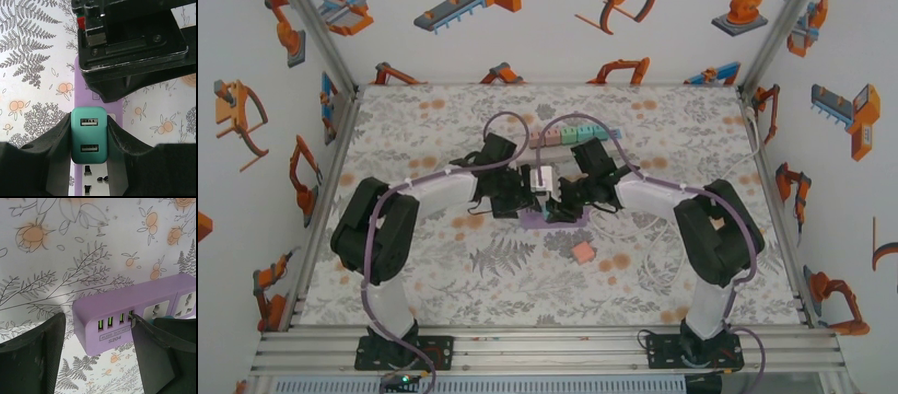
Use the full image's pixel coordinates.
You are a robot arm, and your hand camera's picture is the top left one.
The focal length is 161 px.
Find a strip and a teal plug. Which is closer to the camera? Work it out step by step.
Strip: at (83, 95), depth ~ 16.2 cm
Teal plug: at (89, 141), depth ~ 11.9 cm
Comparison: 11.9 < 16.2
Closer to the camera: teal plug
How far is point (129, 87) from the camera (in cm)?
12.7
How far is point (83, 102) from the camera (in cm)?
16.3
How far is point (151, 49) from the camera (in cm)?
7.5
